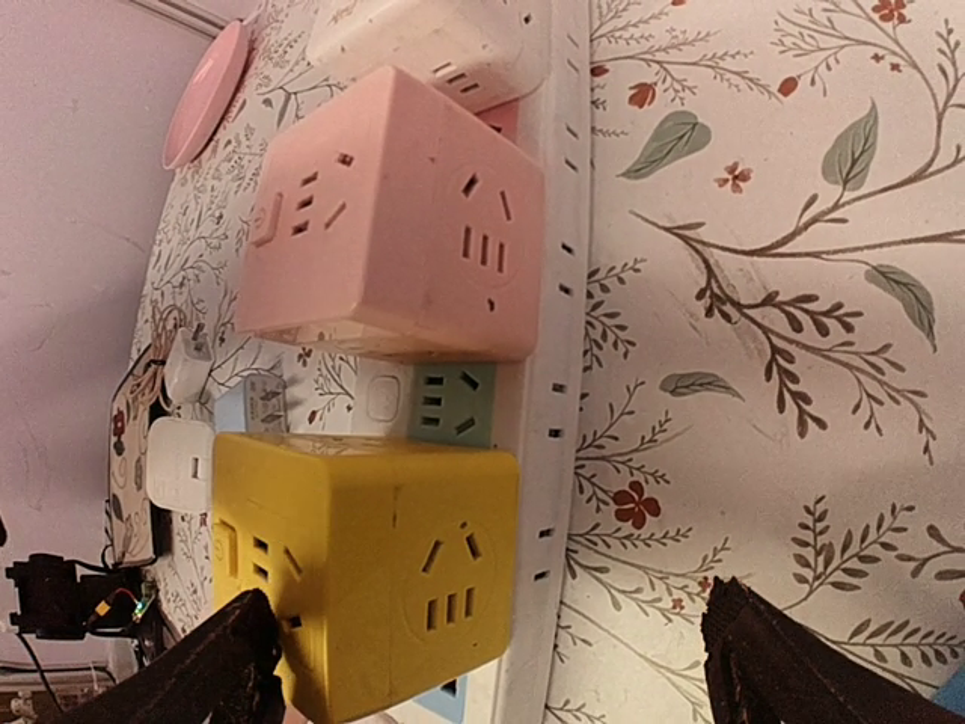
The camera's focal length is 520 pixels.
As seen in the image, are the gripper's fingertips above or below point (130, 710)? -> above
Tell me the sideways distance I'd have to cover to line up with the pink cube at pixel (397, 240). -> 2 cm left
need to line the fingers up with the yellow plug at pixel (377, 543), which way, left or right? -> left
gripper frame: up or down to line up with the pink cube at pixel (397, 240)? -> up
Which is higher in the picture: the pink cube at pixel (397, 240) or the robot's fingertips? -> the pink cube at pixel (397, 240)
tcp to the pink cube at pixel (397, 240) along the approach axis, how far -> 4 cm
